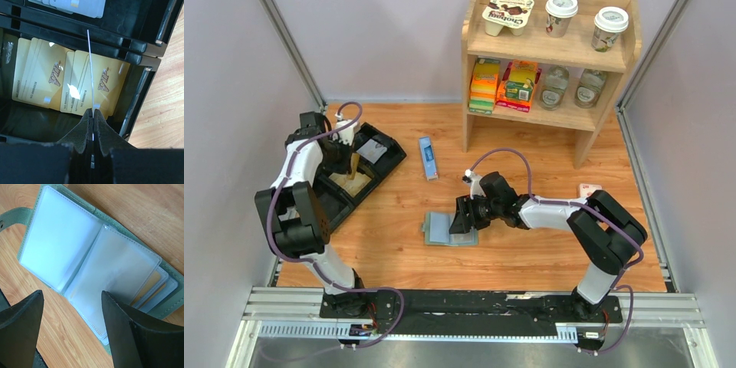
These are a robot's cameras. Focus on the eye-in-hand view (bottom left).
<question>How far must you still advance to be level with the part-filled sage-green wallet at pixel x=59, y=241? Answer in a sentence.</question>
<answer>Projected onto the approach axis, the distance from the fingertips to the part-filled sage-green wallet at pixel x=59, y=241 comes to 0.04 meters.</answer>
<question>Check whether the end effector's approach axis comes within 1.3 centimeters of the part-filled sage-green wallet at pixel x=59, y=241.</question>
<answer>No</answer>
